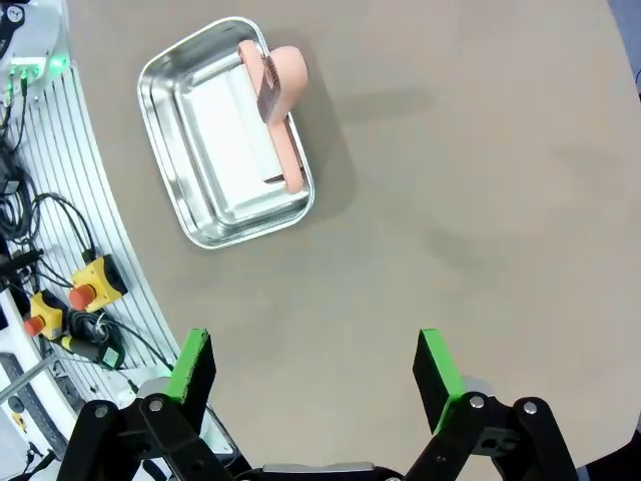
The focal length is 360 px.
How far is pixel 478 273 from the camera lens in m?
0.331

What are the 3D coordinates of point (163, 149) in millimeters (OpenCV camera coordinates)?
(-144, -89, 302)

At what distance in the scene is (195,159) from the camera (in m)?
0.340

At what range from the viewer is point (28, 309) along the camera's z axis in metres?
0.705

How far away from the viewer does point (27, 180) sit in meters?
0.575

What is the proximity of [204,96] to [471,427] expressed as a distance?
1.147ft

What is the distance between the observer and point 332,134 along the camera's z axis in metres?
0.320

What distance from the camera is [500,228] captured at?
31.6 cm

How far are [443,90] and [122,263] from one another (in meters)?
0.571

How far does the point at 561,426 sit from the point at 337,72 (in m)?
0.501

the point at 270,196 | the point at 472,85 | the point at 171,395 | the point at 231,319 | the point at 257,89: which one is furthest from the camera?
the point at 231,319

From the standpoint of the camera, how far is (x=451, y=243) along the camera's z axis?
0.329m

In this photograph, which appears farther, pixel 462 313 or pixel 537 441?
pixel 462 313

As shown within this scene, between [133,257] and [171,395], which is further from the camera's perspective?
[133,257]

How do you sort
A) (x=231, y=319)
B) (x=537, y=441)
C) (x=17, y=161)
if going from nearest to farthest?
(x=537, y=441) < (x=231, y=319) < (x=17, y=161)

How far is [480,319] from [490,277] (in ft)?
0.153

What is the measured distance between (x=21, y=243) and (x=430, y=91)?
0.835 m

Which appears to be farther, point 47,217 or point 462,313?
point 47,217

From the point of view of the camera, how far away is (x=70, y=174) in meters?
0.551

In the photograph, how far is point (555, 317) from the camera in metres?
0.329

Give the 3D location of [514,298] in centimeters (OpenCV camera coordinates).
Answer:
(19.6, 5.2, 33.2)

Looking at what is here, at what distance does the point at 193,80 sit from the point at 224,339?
0.285m

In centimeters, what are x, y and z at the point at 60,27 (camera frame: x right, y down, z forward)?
(-49.2, -41.4, 46.2)
